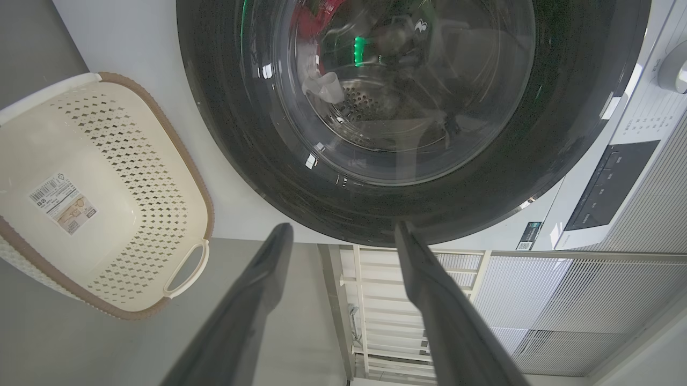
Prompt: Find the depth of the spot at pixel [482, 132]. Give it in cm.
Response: Around 32.9 cm.

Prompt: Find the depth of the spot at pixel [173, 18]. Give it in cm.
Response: Around 29.6 cm.

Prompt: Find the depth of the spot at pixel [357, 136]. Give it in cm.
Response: Around 40.9 cm.

